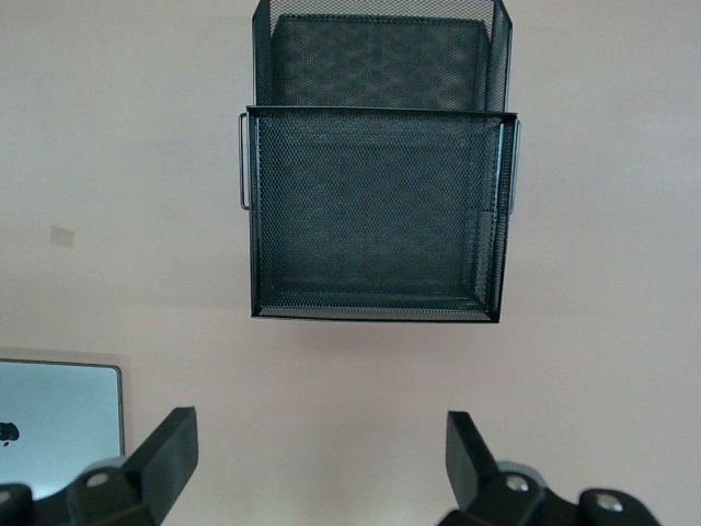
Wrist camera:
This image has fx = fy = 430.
Depth reading at the closed silver laptop seen at (56, 421)? Tell me briefly.
Answer: Roughly 60.1 centimetres from the viewpoint.
Estimate depth: point (129, 483). Tell me briefly.
Answer: Close to 11.0 centimetres.
Camera-to-point (7, 309) range? Tell me briefly.
Answer: Roughly 57.4 centimetres.
Say the depth of point (55, 295). Tell me briefly.
Answer: The depth is 57.1 centimetres.
